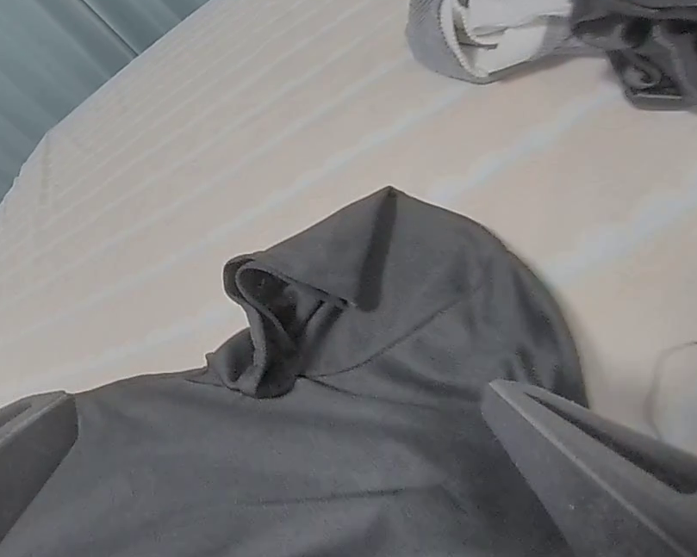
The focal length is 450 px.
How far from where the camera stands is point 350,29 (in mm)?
414

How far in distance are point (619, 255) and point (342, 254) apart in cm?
12.7

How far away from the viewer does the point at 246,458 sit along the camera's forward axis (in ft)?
0.713

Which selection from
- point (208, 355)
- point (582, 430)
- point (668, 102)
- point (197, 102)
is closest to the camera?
point (582, 430)

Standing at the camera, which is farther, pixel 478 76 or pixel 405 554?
pixel 478 76

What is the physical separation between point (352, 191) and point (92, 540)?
0.896 feet

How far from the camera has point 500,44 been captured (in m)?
0.242

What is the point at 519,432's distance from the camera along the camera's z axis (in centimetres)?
9.0

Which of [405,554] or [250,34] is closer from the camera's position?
[405,554]

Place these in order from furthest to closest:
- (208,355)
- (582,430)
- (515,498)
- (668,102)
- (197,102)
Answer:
(197,102) → (208,355) → (668,102) → (515,498) → (582,430)

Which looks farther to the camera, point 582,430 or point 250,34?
point 250,34

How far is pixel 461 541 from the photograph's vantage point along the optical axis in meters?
0.156

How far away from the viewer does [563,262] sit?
194mm

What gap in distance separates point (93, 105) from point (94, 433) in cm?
103.2

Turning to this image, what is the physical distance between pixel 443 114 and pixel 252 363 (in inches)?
7.59

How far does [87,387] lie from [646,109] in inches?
16.50

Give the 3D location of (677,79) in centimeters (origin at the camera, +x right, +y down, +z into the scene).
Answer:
(15.3, -7.9, 16.9)

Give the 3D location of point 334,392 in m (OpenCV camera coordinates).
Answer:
(-0.006, 0.053, 0.210)

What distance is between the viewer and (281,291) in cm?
24.2

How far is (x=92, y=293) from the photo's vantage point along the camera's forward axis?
405mm

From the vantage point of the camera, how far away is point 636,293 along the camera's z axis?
171 millimetres

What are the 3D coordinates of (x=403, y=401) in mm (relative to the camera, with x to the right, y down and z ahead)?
(24, 52, 194)

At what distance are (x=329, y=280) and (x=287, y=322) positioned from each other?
0.113 ft
